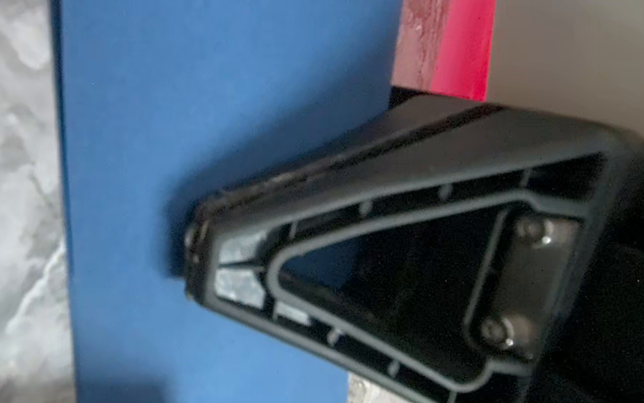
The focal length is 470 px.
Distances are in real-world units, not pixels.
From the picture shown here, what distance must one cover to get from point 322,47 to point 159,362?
7.0cm

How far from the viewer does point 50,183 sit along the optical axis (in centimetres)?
5.9

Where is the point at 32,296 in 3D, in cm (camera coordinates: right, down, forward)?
(-4.1, 1.3, 5.9)

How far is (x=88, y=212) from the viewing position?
0.216 ft

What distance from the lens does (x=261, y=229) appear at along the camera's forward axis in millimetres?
84

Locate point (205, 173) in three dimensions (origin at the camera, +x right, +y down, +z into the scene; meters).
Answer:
(-0.022, -0.005, 0.086)

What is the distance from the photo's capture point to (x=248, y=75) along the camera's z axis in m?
0.089

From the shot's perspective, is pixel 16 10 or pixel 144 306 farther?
pixel 144 306

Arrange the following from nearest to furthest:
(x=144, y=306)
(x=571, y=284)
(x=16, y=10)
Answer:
(x=16, y=10) → (x=144, y=306) → (x=571, y=284)

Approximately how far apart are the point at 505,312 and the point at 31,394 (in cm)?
9.2

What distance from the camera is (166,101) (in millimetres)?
74

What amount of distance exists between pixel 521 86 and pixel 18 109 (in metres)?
0.113

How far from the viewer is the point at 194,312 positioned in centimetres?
9.3

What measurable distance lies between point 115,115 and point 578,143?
0.273 ft

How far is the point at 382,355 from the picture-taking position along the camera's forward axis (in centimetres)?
11.0

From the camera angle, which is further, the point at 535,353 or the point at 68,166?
the point at 535,353

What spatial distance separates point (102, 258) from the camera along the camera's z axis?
0.070m

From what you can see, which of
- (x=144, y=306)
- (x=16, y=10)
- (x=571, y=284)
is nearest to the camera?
(x=16, y=10)

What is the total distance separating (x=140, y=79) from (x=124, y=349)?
4.4 cm

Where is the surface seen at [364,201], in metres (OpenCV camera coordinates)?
(0.007, 0.000, 0.094)

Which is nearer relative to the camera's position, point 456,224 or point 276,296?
point 276,296

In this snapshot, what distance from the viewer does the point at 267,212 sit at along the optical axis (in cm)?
8.4
